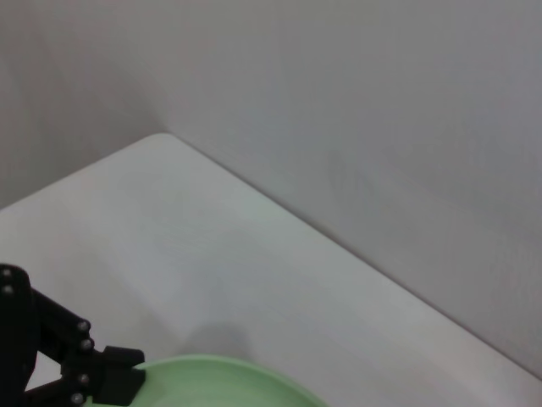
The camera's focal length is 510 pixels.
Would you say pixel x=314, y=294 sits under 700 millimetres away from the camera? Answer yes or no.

yes

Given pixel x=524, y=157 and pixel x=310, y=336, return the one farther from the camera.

pixel x=310, y=336

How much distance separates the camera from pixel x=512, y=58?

299 millimetres

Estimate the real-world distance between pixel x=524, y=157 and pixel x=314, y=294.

233 millimetres

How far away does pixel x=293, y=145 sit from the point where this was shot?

497 millimetres

